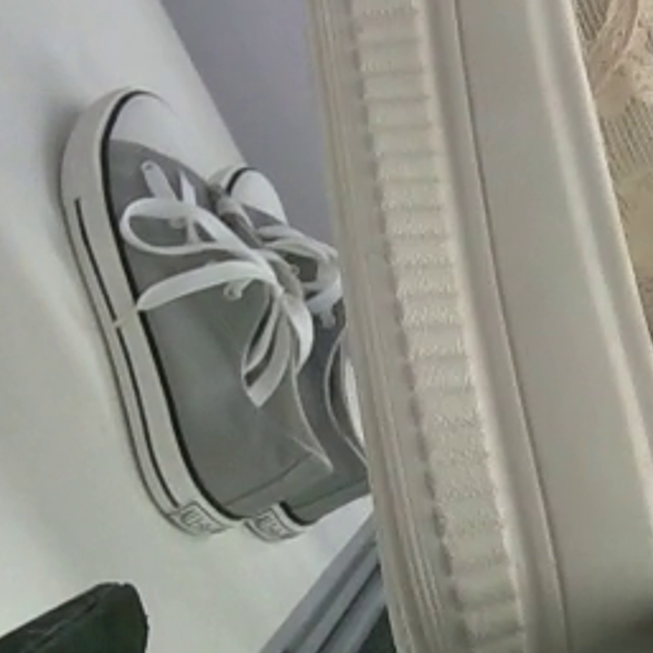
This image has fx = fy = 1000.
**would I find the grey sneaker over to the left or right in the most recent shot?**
Left

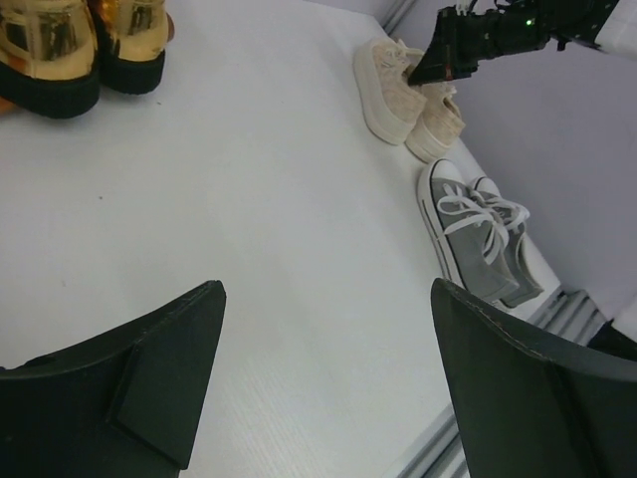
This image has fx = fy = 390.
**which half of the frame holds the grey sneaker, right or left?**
Right

